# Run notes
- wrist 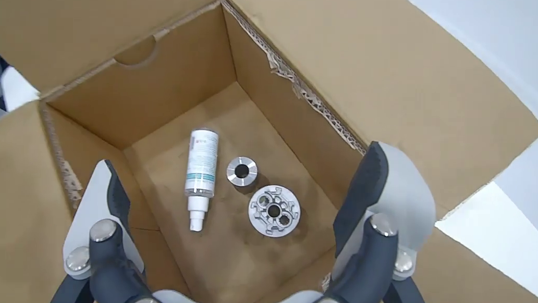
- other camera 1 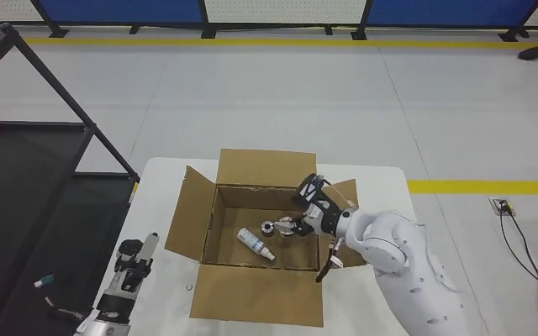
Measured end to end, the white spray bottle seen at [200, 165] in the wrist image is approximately 129 millimetres.
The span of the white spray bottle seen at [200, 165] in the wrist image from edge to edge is 37 millimetres.
